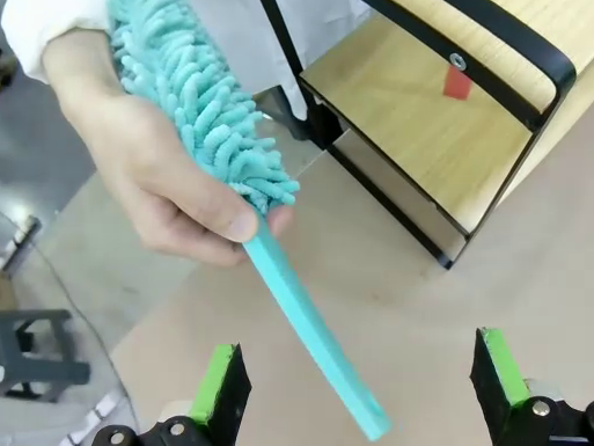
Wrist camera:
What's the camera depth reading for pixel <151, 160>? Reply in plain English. That's 185 millimetres.
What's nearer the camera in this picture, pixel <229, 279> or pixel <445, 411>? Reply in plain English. Pixel <445, 411> is in front.
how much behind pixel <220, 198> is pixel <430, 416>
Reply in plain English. Just about 212 millimetres.
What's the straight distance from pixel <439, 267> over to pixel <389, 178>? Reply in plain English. Straight line: 118 millimetres.
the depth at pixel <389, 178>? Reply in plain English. The depth is 479 millimetres.
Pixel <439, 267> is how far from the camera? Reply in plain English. Its depth is about 438 millimetres.
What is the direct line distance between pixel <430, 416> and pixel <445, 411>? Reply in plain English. Looks like 17 millimetres.
